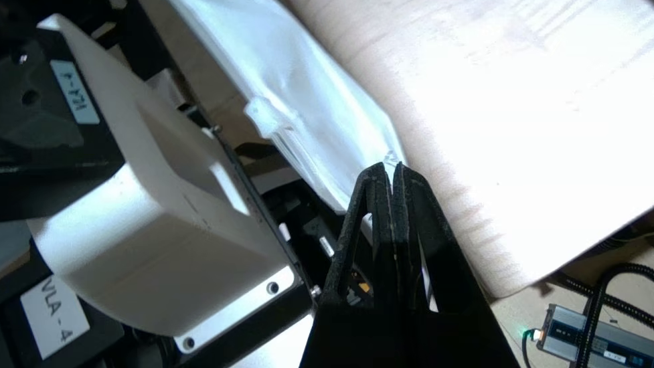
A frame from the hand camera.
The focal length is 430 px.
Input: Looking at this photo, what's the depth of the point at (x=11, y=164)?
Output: 17.4cm.
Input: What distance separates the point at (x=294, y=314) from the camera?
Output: 39.8cm.
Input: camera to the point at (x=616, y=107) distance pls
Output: 28.9cm.
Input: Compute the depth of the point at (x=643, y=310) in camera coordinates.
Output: 89.8cm.
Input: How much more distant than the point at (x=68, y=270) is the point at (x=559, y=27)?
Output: 9.3cm.
